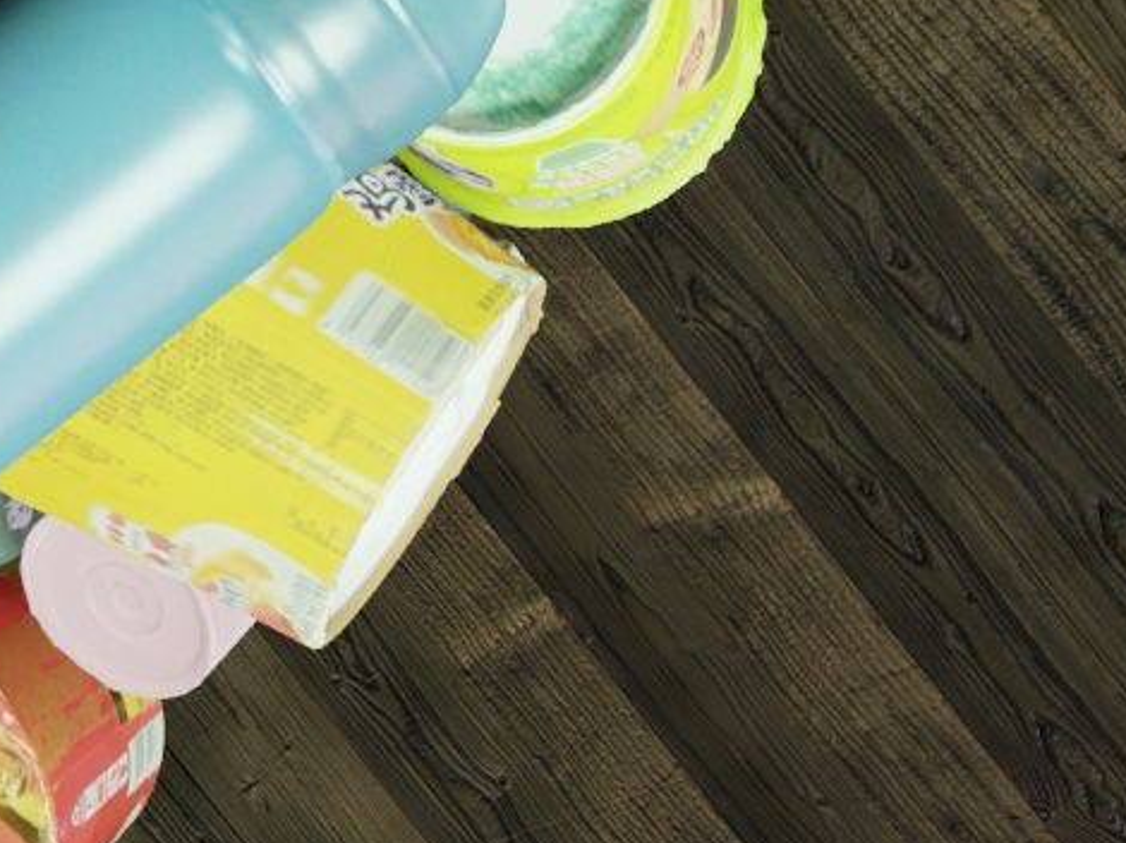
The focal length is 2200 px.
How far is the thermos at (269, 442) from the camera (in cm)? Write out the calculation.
Edges: (406, 179), (139, 560)
True span across the view: about 14.4 cm
Span in pixels = sqrt((406 - 139)^2 + (560 - 179)^2) = 465 px
Distance from the camera = focal length * true span / span in pixels = 2200 * 14.4 / 465 = 68.1 cm
